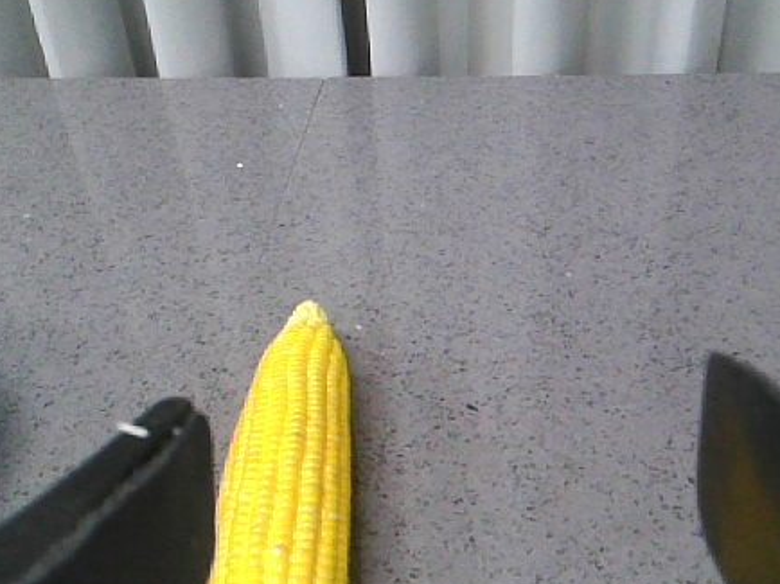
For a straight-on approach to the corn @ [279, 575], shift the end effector 5.7 centimetres left and 14.0 centimetres down.
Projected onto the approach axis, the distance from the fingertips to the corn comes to 13.0 centimetres.
